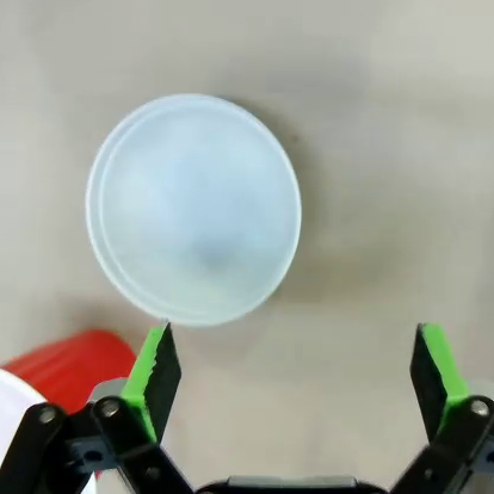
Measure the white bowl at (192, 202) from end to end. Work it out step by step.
True span ≈ 11.6 cm
Edge pixels: (193, 94), (193, 325)
Apparent span = 325 - 94 = 231 px
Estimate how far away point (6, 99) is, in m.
0.27
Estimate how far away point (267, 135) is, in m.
0.20
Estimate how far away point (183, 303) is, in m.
0.23
